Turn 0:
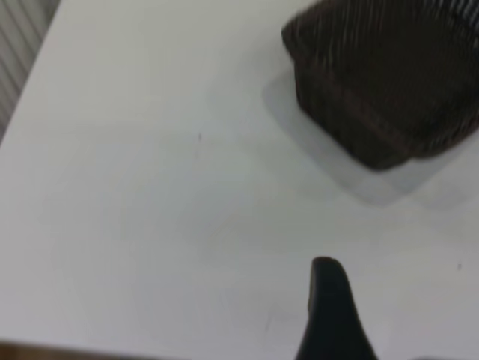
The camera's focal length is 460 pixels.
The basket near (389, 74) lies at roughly 566 mm from the camera.
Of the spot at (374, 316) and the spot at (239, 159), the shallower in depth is the spot at (374, 316).
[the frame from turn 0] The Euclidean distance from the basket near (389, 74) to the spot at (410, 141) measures 183 mm.
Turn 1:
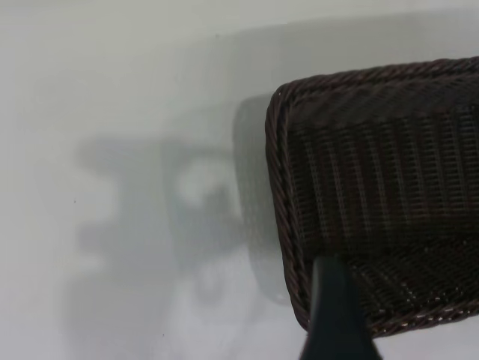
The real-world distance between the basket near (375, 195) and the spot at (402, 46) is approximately 159 mm.
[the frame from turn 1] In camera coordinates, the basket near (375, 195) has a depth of 440 mm.
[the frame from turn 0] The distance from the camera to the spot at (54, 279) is 435 mm.
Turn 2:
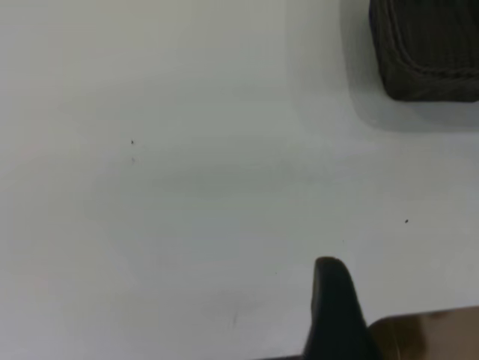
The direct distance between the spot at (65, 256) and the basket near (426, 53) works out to 447 mm.
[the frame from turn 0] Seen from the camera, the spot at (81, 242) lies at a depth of 453 mm.
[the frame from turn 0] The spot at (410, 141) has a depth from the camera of 413 mm.
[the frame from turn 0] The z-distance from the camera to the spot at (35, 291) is 430 mm.
